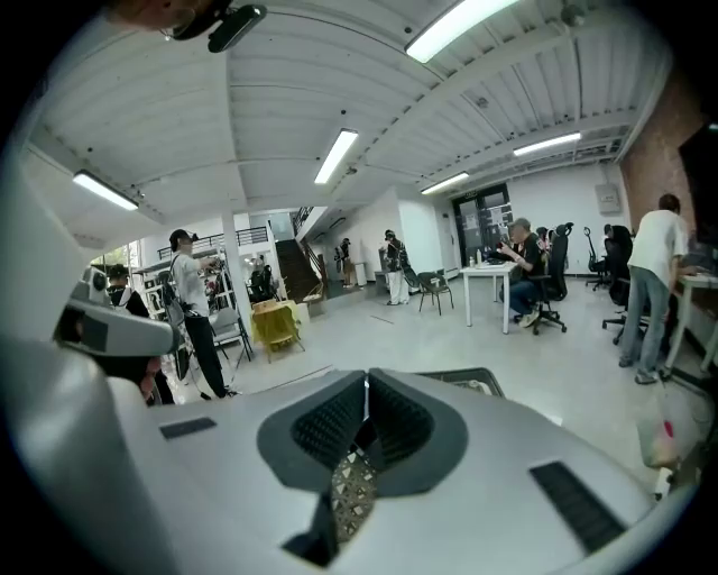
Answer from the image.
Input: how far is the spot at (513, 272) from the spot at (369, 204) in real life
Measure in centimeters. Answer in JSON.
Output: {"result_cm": 414.5}
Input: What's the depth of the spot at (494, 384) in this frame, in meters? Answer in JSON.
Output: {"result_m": 0.404}
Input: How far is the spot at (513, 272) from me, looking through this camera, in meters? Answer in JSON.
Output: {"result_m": 1.691}
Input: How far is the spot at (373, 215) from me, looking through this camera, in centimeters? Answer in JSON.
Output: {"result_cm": 474.9}
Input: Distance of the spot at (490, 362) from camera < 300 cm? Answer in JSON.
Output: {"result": true}
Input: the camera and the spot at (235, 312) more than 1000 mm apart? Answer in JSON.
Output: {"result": true}
